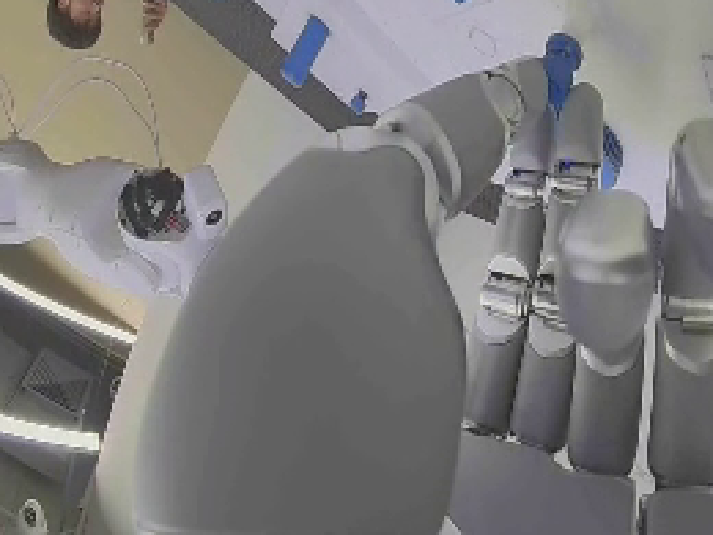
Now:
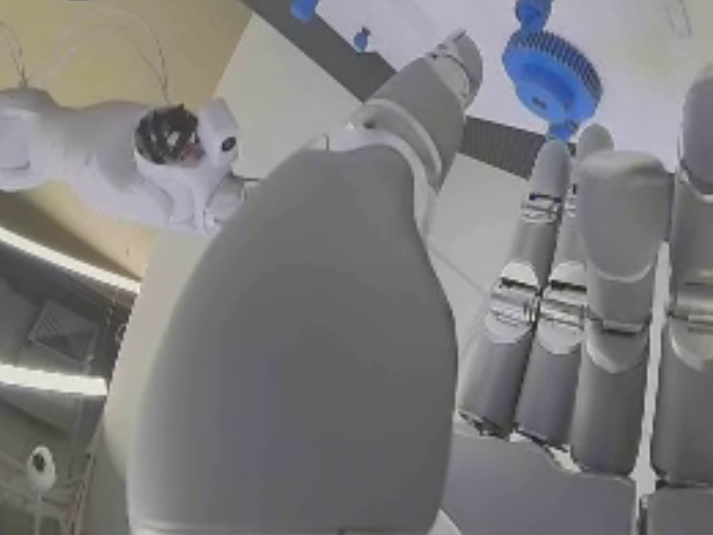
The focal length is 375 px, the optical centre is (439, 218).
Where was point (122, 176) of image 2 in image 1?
[106, 245]
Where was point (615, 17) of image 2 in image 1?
[645, 85]
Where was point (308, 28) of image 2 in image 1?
[303, 90]
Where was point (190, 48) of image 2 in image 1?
[188, 102]
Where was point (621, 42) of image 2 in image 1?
[649, 111]
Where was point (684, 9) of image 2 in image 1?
out of view
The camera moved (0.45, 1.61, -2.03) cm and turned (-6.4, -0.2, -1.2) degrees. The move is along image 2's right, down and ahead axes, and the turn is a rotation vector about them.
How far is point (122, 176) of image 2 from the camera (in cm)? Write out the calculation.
In image 1: (106, 245)
Lens distortion: too large to triangulate
Depth by eye: about 28.6 cm
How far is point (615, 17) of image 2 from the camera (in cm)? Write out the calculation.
In image 1: (645, 85)
Lens distortion: too large to triangulate
Depth by eye: about 14.2 cm
